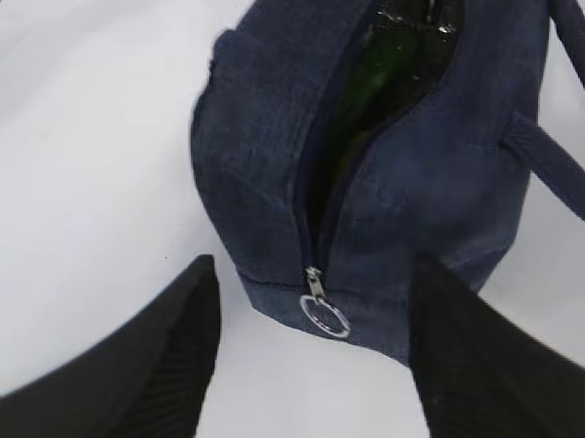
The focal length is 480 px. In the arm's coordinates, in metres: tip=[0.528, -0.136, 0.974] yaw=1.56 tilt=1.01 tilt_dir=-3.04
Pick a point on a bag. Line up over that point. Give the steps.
Bag: at (433, 183)
Spot straight below the gripper: (364, 407)
Error right in the picture ≈ 0.040 m
Error up in the picture ≈ 0.051 m
Picture right, in the arm's axes = (cos(yaw), sin(yaw)) = (cos(1.56), sin(1.56)) = (0.011, 1.000)
Picture up, in the arm's axes = (-sin(yaw), cos(yaw)) = (-1.000, 0.011)
Move = error right × picture right + error up × picture up = 0.040 × (0.011, 1.000) + 0.051 × (-1.000, 0.011) = (-0.051, 0.041) m
Target = tip + move = (0.528, -0.136) + (-0.051, 0.041) = (0.477, -0.095) m
Length of the move = √((-0.051)² + 0.041²) = 0.065 m
Already lined up (within 0.02 m)? 0.065 ≥ 0.02, so no
